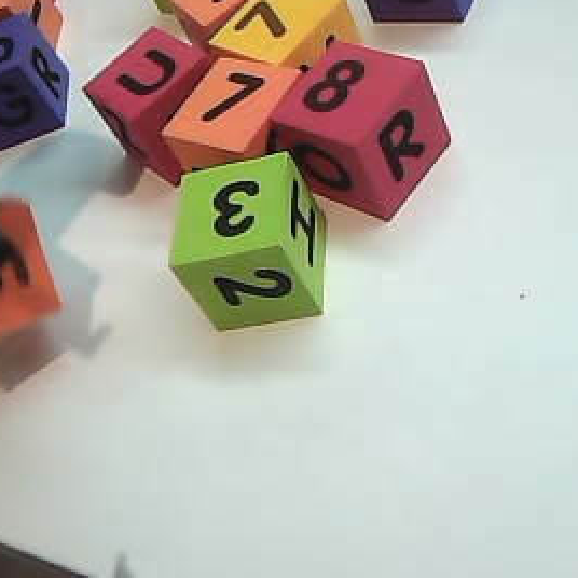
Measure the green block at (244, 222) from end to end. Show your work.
Physical span ≈ 6.9 cm
Edges: (234, 163), (261, 322)
Apparent span = sqrt((261 - 234)^2 + (322 - 163)^2) = 161 px
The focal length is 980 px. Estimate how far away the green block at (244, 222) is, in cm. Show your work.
Distance = focal length * physical span / apparent span = 980 * 6.9 / 161 = 42.0 cm
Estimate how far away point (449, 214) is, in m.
0.417
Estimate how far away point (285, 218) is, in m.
0.388
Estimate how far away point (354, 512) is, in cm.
35.2
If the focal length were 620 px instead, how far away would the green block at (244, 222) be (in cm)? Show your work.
Distance = focal length * physical span / apparent span = 620 * 6.9 / 161 = 26.6 cm
